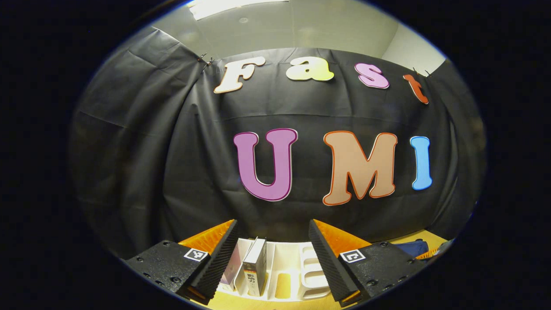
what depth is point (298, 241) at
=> 522 mm
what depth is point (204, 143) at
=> 626 mm
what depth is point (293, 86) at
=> 545 mm
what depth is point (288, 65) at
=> 570 mm
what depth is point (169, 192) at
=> 511 mm
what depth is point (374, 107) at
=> 442 mm
